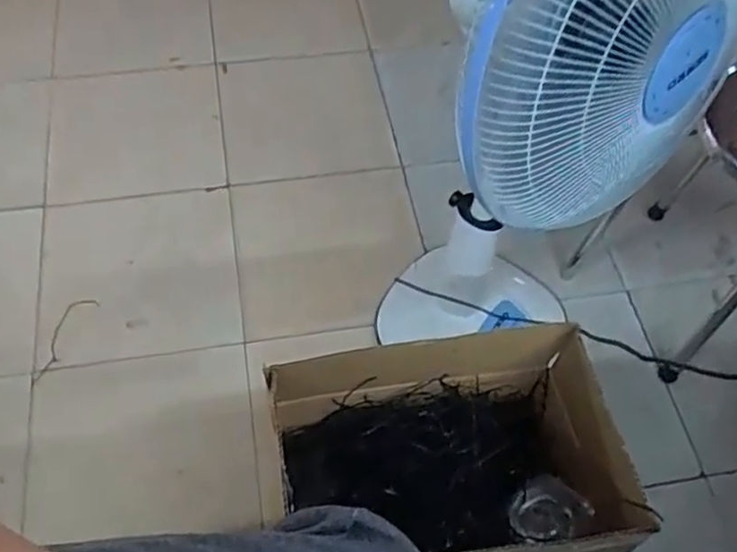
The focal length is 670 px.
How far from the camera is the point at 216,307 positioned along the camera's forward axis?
4.561ft

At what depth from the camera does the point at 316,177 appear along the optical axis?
1.576 m

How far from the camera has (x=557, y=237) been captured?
1.365 m

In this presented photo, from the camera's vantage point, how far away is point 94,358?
131.4 centimetres

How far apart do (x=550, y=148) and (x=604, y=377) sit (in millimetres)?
811

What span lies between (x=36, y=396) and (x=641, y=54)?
118.0 cm

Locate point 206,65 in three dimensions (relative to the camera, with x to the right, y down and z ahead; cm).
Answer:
(-41.1, -53.1, 172.8)

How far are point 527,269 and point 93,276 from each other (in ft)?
3.088

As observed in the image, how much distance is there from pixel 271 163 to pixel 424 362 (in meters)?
0.937

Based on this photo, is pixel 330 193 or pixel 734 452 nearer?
pixel 734 452

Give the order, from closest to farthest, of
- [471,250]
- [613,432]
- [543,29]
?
[543,29] < [613,432] < [471,250]

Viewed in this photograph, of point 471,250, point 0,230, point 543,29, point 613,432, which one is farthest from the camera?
point 0,230

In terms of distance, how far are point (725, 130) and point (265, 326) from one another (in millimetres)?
916

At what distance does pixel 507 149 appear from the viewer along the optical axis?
657mm

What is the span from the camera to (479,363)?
996 mm

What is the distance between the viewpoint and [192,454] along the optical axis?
1.215 m

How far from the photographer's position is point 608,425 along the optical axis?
0.855m

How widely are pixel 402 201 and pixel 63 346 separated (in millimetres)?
764

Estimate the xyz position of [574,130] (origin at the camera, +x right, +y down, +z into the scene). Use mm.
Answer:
(194, -137, 643)

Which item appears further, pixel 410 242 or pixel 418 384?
pixel 410 242

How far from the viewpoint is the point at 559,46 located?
56.5 cm

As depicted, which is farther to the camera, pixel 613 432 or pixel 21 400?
pixel 21 400

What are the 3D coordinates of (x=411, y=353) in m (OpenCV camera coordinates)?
(0.060, 0.110, 0.936)
